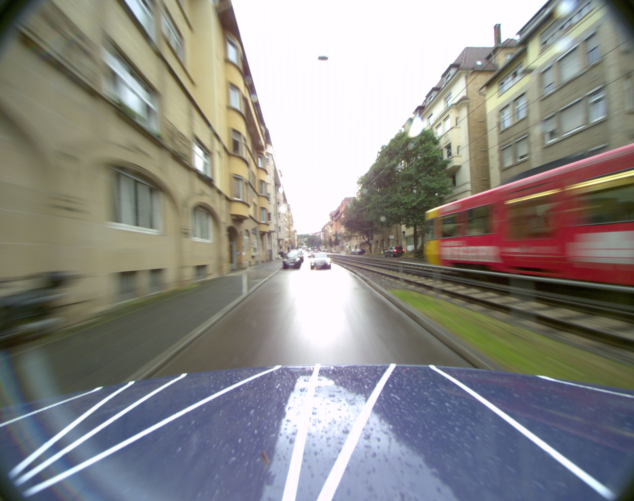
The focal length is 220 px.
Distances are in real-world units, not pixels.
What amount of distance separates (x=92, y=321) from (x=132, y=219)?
128 inches

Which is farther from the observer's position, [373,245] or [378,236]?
[373,245]

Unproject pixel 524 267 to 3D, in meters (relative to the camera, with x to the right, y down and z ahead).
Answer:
(6.37, 0.45, 6.87)

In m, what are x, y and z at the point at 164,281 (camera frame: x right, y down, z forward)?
(-5.33, 0.98, 7.74)

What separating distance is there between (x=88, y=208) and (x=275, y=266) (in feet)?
58.8

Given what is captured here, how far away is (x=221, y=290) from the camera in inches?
360

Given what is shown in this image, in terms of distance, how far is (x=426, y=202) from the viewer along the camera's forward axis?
74.8ft

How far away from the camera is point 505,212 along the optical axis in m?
10.1

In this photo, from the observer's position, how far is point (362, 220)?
44625mm

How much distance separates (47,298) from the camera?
3.76m

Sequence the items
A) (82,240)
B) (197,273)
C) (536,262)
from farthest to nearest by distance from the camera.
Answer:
(197,273) > (536,262) > (82,240)

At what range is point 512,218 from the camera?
717 centimetres

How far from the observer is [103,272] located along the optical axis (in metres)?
5.35

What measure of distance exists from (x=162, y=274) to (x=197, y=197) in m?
4.01

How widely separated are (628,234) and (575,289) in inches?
143

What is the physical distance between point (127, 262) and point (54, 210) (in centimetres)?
218

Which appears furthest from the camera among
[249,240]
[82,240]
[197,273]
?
[249,240]

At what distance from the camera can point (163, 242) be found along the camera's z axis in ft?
25.5

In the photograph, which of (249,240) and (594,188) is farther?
(249,240)

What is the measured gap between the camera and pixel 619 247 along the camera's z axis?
4788mm

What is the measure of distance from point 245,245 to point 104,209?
13.4 m

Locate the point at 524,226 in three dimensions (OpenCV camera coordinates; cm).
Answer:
(632, -80, 683)

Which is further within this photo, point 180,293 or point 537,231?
point 180,293
